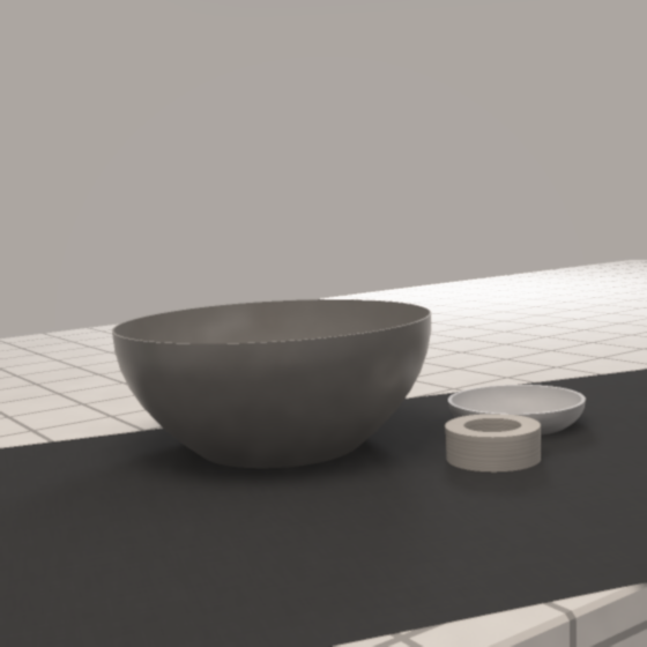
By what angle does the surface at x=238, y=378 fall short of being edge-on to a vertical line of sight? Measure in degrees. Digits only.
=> 11
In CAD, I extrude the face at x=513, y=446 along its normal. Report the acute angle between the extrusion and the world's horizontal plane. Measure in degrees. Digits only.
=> 0
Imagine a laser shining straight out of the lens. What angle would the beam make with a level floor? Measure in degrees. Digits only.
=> 8
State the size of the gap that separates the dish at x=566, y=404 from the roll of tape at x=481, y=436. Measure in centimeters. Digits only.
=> 1.0
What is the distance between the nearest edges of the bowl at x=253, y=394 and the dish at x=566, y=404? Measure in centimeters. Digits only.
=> 3.2
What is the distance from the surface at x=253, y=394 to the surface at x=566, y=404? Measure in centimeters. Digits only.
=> 23.4
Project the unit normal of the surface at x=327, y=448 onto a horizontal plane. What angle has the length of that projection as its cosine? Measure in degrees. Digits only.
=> 48
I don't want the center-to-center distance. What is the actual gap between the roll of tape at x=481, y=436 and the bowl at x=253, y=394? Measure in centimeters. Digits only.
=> 2.8
